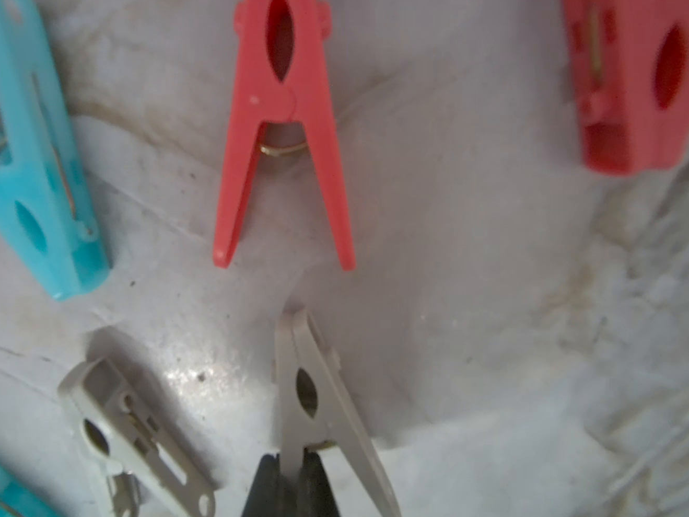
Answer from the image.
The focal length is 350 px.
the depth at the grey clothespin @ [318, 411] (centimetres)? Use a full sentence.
From the viewpoint of this photo, the grey clothespin @ [318, 411] is 8.0 centimetres away.
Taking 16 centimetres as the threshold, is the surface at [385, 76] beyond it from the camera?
no
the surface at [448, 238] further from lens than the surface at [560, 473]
no
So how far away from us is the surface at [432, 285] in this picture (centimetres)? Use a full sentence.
The surface at [432, 285] appears at a camera distance of 8.8 centimetres.
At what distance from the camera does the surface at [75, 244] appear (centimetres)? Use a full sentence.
The scene depth at the surface at [75, 244] is 6.7 centimetres.
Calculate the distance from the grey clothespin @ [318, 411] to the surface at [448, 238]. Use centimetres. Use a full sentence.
As the crow flies, the grey clothespin @ [318, 411] to the surface at [448, 238] is 4.7 centimetres.
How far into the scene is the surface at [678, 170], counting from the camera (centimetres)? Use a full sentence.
The surface at [678, 170] sits 8.4 centimetres from the camera.
